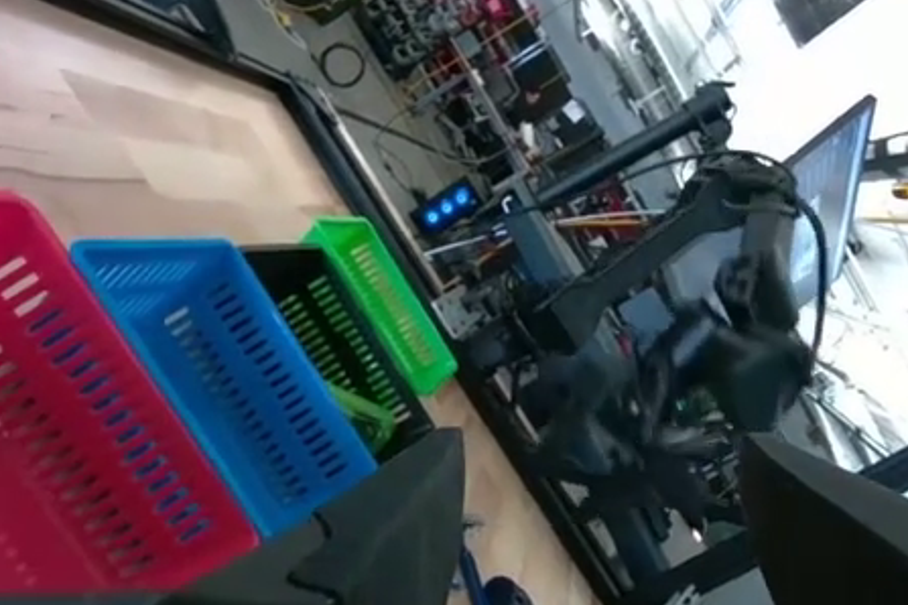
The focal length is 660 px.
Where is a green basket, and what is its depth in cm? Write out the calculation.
Position in the image: (378, 277)
Edge pixels: (327, 218), (446, 380)
Apparent size = sqrt((446 - 327)^2 + (380 - 218)^2) = 201 px
Physical size: about 17.1 cm
Depth = focal length * physical size / apparent size = 660 * 17.1 / 201 = 56.1 cm
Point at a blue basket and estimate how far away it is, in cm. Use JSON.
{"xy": [183, 297], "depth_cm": 36.7}
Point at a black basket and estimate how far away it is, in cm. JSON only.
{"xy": [350, 358], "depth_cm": 49.9}
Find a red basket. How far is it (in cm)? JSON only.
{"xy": [61, 498], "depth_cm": 25.3}
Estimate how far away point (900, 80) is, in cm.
374.6
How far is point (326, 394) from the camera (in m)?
0.376
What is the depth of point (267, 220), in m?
0.549
